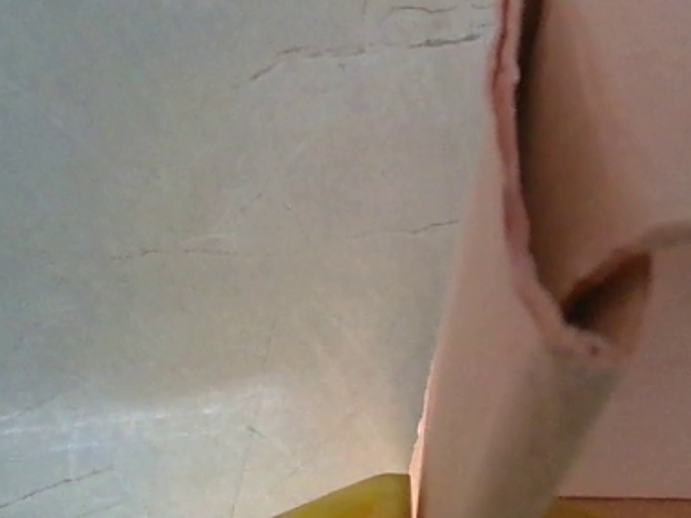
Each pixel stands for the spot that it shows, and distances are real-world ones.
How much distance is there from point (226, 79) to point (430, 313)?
1.87 inches

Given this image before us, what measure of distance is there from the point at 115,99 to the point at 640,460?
0.103 meters

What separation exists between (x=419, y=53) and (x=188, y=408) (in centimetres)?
6.1

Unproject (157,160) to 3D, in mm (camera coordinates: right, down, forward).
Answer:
(-24, -13, 95)

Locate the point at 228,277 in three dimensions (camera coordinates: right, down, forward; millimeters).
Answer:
(-16, 3, 103)

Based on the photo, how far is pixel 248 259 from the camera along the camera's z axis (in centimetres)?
10.3

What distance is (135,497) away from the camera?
0.369 ft

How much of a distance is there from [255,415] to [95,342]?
0.086ft

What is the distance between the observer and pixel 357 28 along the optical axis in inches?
3.72

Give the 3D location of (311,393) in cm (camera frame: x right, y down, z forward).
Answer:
(-0.5, 2.1, 11.3)

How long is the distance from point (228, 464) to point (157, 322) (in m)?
0.027

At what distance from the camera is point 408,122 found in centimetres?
10.1

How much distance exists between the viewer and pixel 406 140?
10.2 cm

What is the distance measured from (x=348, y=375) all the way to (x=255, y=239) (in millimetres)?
28

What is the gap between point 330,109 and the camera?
98 mm

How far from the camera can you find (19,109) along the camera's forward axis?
8.9cm

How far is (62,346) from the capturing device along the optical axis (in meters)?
0.101

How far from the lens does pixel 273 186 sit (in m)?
0.100
